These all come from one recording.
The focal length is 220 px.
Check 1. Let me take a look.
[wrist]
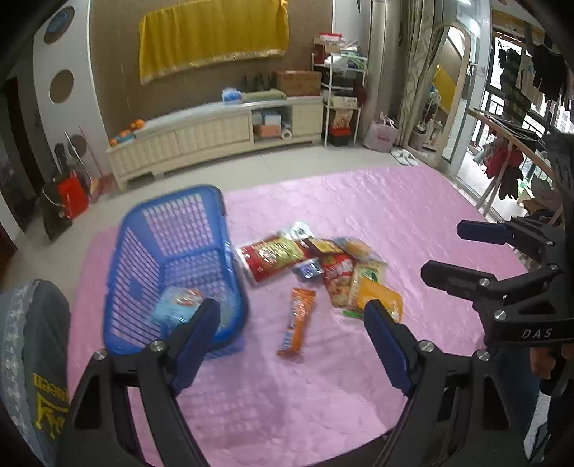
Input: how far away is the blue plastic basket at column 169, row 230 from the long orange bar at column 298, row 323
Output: 27.6 cm
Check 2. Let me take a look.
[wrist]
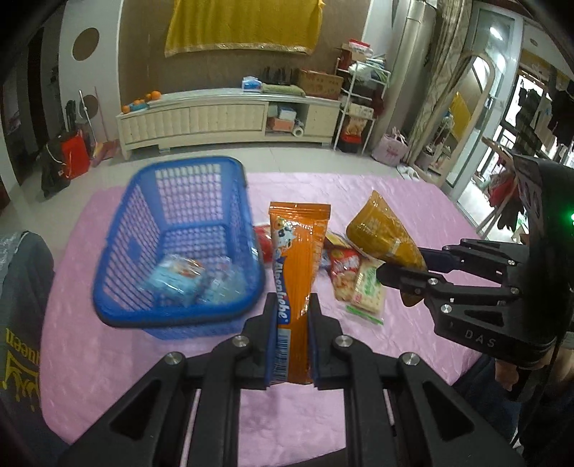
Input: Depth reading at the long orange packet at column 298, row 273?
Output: 10.9 cm
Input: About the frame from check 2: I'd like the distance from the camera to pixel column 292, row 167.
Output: 142.9 cm
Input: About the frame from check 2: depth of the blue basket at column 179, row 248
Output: 34.9 cm
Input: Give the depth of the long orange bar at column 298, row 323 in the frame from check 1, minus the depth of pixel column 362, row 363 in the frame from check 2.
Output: 23.4 cm
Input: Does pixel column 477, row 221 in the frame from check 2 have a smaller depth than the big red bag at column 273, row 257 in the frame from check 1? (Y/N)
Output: N
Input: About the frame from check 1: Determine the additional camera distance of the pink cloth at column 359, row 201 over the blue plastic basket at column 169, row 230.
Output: 16.3 cm
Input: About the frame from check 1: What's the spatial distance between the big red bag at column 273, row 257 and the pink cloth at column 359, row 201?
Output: 28.0 cm
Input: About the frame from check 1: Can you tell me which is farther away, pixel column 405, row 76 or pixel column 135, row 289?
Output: pixel column 405, row 76
